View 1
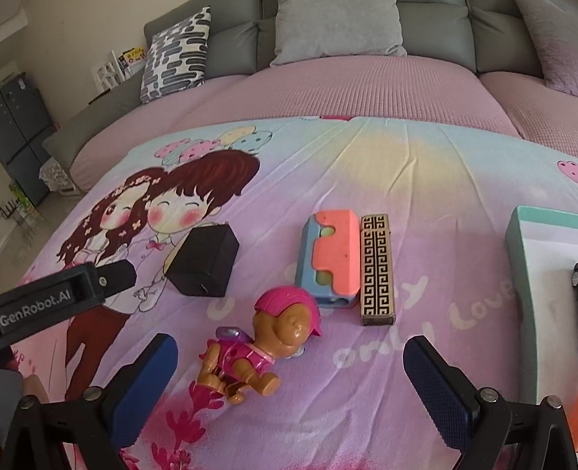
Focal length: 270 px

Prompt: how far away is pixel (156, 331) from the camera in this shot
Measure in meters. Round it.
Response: 0.18 m

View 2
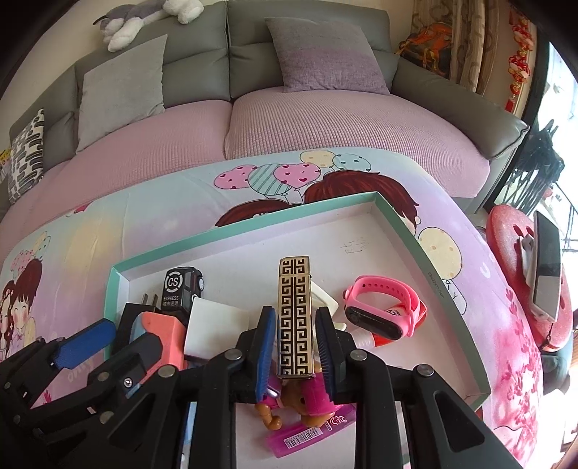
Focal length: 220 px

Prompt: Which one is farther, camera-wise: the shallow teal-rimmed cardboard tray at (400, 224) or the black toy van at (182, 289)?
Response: the shallow teal-rimmed cardboard tray

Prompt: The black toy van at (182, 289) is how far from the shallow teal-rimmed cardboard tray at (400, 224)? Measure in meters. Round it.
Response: 0.20 m

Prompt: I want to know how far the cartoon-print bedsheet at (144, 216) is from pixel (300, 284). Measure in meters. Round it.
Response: 0.24 m

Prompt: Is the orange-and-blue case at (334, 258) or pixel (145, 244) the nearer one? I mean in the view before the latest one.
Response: the orange-and-blue case at (334, 258)

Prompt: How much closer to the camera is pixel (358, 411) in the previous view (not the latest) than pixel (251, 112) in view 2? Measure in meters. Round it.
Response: 0.36 m

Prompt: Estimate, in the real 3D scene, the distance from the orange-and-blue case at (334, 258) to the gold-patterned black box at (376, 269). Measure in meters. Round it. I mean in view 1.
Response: 0.03 m

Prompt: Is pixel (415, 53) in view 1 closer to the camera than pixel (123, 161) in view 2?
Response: no

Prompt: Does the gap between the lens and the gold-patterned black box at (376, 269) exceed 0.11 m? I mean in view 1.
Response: yes

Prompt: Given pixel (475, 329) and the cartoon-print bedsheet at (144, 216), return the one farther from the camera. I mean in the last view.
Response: the cartoon-print bedsheet at (144, 216)

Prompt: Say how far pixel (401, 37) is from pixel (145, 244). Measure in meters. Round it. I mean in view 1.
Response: 0.82 m

